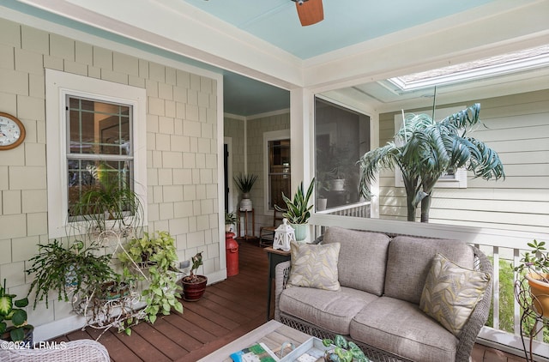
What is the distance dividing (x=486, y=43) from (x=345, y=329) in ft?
8.63

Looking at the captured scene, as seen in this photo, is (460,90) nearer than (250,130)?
Yes

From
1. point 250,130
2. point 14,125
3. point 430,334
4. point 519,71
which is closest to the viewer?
point 430,334

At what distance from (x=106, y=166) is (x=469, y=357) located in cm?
348

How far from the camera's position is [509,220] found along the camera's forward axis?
300 centimetres

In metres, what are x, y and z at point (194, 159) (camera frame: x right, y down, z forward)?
(-1.09, -0.28, 3.91)

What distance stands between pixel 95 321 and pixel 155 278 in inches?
25.1

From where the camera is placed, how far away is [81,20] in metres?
2.05

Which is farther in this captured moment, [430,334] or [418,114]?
[418,114]

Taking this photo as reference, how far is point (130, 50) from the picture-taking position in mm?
3207

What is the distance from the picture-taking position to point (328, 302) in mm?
2277

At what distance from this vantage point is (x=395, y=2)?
94.1 inches

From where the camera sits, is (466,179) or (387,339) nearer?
(387,339)

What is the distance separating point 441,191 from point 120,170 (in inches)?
141

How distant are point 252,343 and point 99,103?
282 centimetres

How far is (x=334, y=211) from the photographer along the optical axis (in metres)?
3.76

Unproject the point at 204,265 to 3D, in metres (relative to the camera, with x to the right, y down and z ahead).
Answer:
(-0.97, 1.18, 4.03)

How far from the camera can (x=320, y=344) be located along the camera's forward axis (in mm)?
1708

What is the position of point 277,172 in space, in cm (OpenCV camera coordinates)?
(7, -19, 661)

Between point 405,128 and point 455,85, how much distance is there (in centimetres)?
67

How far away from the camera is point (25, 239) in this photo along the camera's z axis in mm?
2586

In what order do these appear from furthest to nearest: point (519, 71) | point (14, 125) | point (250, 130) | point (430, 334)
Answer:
point (250, 130) → point (519, 71) → point (14, 125) → point (430, 334)

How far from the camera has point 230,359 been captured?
1562 millimetres
